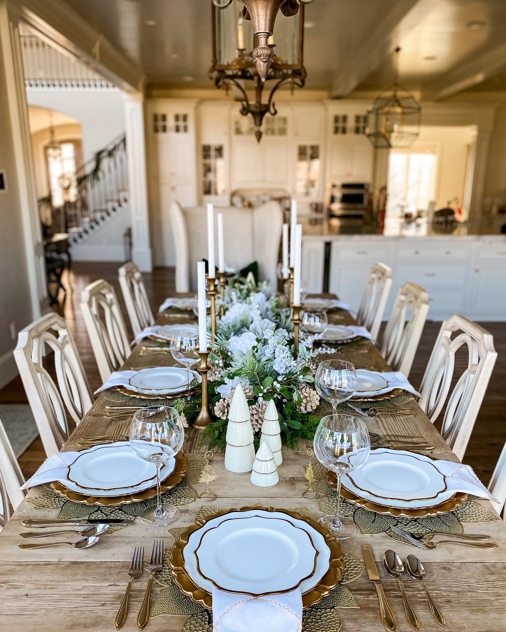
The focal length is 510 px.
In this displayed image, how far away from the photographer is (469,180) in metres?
9.61

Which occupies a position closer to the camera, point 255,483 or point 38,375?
point 255,483

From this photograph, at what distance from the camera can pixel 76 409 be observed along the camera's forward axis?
178 centimetres

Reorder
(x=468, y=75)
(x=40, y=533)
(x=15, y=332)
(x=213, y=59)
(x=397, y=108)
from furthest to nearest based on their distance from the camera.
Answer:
(x=397, y=108), (x=468, y=75), (x=15, y=332), (x=213, y=59), (x=40, y=533)

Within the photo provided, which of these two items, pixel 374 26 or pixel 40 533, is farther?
pixel 374 26

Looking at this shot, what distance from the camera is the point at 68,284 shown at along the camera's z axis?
24.1ft

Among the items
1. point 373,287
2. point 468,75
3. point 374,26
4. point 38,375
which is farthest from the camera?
point 468,75

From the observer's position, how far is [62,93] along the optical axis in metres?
9.83

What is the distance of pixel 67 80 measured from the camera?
9734mm

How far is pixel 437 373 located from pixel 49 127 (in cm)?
1302

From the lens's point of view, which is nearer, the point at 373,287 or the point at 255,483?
the point at 255,483

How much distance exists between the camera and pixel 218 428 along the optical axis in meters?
1.28

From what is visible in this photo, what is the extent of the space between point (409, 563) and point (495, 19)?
18.3ft

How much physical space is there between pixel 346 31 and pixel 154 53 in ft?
8.20

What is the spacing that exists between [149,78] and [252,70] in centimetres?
627

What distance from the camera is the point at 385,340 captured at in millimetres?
2592

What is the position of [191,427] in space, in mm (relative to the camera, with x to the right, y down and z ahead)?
(-169, 307, 1395)

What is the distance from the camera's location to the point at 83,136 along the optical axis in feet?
32.9

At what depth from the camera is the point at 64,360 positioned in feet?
5.66

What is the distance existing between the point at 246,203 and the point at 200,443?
24.5 feet

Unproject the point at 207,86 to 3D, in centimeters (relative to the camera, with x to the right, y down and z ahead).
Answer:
(-76, -385, 855)

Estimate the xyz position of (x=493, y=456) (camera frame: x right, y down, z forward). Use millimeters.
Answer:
(1262, 735, 2672)

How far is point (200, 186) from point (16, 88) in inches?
200
